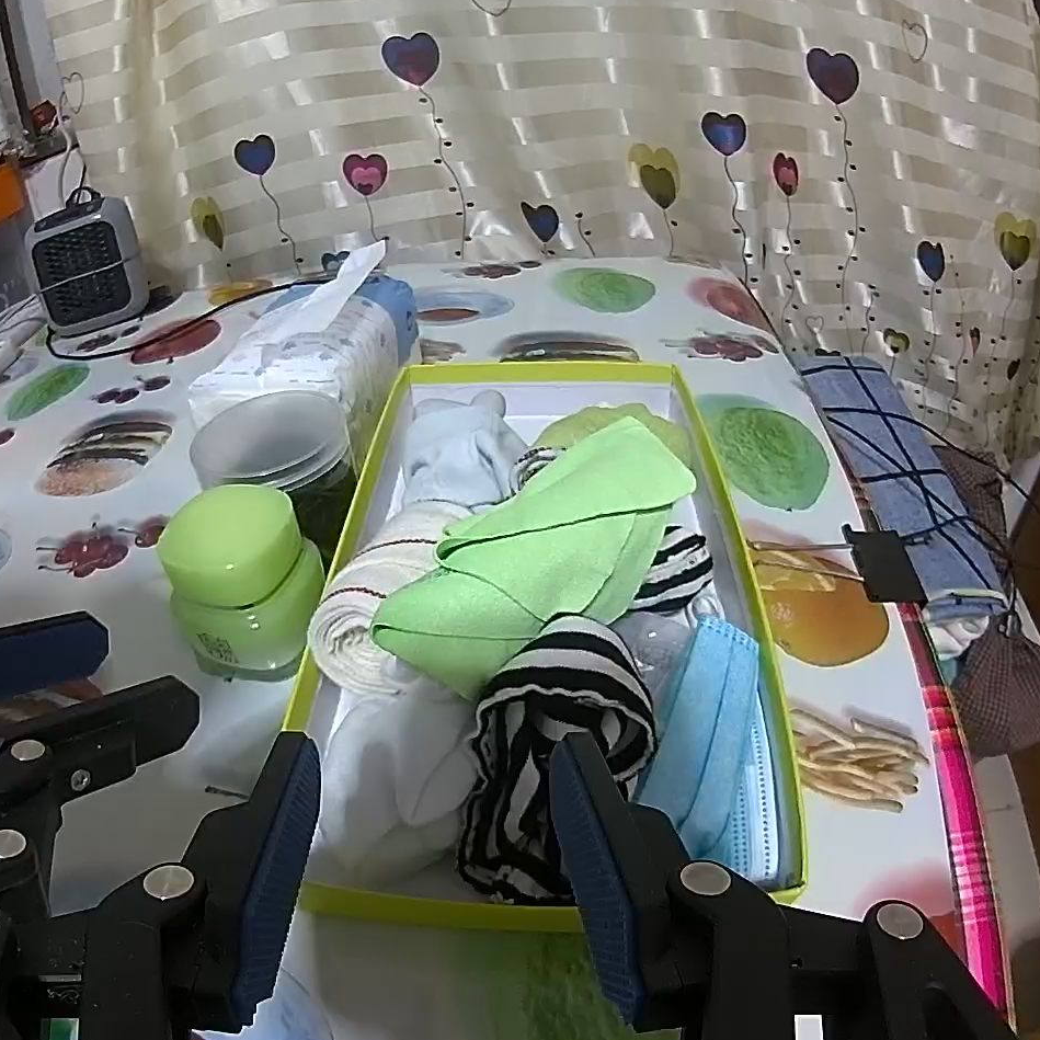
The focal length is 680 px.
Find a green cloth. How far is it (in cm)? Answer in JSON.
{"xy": [575, 541], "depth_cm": 17.3}
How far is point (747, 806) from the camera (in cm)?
16.5
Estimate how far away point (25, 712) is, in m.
0.254
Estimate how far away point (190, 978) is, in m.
0.064
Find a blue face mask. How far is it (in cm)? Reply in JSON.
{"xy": [709, 778], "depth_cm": 16.5}
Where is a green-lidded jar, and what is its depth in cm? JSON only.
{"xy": [241, 566], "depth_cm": 21.7}
